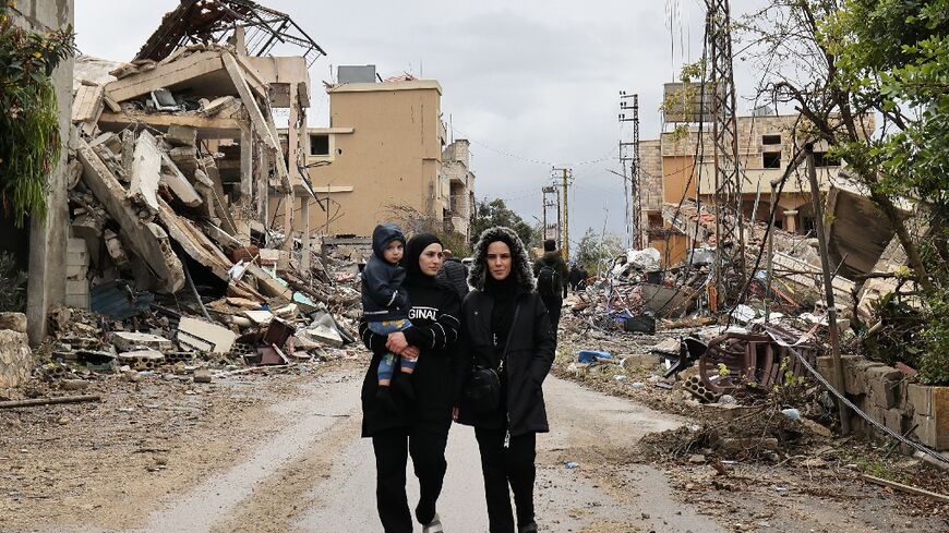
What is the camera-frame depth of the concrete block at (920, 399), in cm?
798.0
